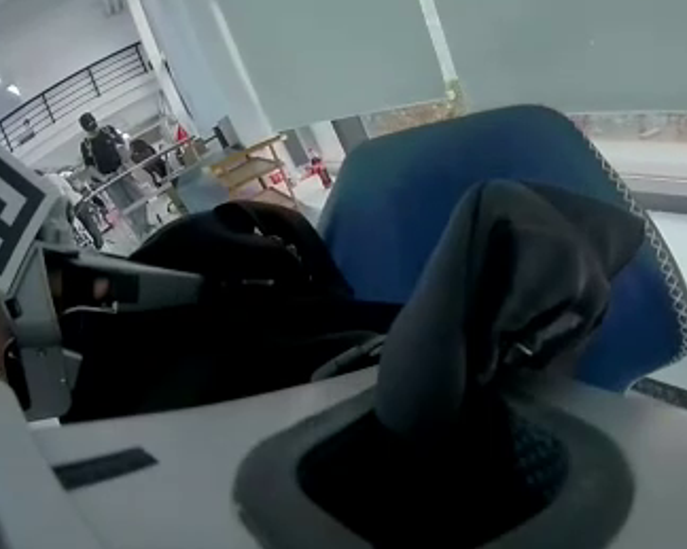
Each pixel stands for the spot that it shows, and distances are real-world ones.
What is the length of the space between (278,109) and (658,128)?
1.845 meters

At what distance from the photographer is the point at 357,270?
391 millimetres

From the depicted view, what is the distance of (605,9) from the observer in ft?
0.930

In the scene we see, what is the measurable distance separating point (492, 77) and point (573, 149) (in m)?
0.511

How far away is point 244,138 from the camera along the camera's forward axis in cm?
206.6

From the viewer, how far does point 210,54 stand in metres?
1.766

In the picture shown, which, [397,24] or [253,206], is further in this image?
[397,24]

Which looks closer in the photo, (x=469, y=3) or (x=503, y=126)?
(x=503, y=126)

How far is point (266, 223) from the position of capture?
0.937ft

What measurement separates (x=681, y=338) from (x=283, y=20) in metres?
1.575

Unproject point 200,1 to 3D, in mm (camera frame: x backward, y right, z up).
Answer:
(-1596, -1041, 1598)

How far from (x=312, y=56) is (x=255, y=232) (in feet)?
3.839

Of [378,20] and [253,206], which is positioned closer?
[253,206]

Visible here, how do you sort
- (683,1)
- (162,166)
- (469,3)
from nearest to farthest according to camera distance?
(683,1) < (469,3) < (162,166)

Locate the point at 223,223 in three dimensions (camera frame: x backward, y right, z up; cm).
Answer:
(-27.0, -9.9, 3.8)

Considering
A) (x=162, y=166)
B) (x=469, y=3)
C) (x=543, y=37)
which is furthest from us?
(x=162, y=166)

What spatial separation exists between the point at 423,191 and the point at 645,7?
491 millimetres

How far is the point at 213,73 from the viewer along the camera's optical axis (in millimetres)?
1823

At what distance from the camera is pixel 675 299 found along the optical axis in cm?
16.3

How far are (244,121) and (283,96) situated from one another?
21.33 inches

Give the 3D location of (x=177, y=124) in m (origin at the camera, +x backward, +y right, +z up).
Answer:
(-5.552, -3.224, 2.552)

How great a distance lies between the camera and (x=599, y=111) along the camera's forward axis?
0.417 m

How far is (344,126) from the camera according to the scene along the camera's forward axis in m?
1.392
